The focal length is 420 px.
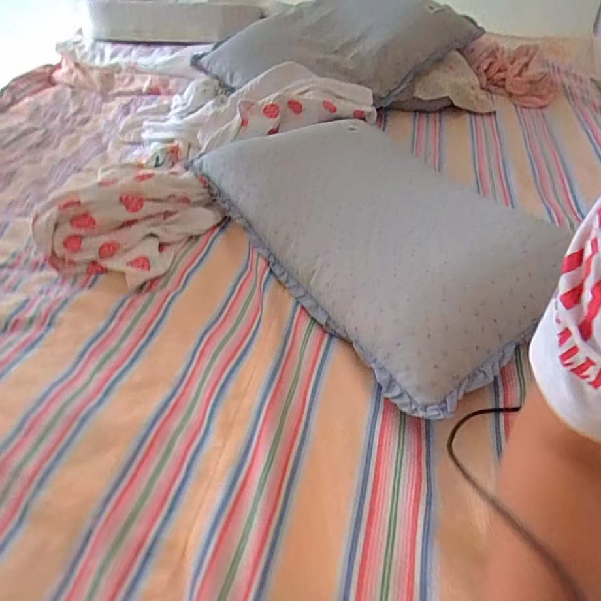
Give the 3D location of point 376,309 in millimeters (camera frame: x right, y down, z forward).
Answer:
(102, 13, 563)

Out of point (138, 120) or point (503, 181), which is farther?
point (138, 120)

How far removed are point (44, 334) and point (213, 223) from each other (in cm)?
35.0

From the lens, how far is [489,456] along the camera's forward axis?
49.6cm

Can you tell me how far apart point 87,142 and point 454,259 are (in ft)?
3.47

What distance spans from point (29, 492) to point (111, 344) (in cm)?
21.1

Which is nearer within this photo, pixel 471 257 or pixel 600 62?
pixel 471 257

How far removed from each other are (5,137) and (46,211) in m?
0.77

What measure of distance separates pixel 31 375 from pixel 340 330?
0.42 meters

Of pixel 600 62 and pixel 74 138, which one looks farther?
pixel 600 62

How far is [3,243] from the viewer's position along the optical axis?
84.6 cm

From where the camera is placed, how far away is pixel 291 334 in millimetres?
621

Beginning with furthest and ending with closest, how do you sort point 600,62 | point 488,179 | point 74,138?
point 600,62, point 74,138, point 488,179

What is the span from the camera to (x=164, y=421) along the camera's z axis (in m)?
0.52

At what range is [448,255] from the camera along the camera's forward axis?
0.61m

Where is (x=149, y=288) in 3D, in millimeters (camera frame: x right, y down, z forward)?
(-248, -20, 709)

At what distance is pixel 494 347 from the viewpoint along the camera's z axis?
1.732 feet

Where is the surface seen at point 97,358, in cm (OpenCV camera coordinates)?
(-28.3, 8.2, 60.6)

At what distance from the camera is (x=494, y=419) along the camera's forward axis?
0.52 m

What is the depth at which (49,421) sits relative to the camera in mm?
533

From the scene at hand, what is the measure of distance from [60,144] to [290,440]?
3.526ft

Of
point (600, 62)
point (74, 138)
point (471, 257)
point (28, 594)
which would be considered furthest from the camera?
point (600, 62)

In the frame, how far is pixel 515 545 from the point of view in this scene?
11.46 inches
